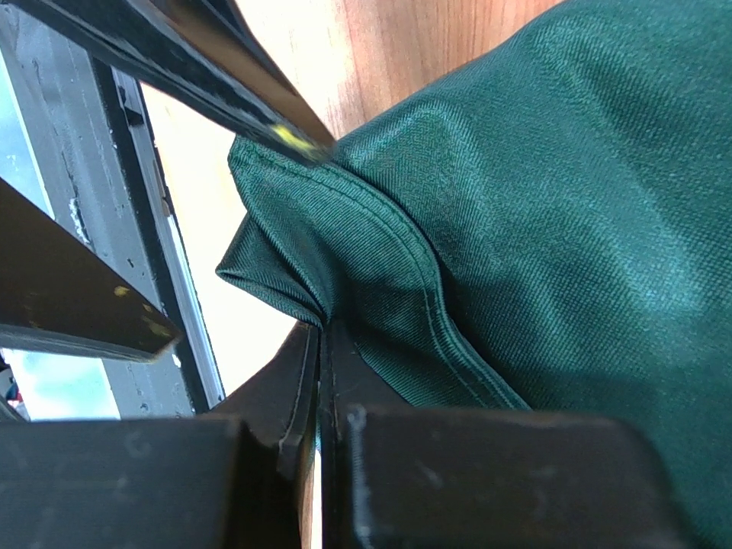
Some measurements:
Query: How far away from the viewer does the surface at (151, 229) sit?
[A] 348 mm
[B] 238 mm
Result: [B] 238 mm
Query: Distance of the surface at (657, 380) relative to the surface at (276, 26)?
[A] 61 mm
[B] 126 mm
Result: [B] 126 mm
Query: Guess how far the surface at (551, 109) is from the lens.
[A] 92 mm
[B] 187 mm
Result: [A] 92 mm
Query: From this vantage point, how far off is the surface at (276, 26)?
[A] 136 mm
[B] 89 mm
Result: [A] 136 mm
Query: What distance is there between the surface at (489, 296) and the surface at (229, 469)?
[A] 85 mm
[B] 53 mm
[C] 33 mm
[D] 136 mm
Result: [A] 85 mm
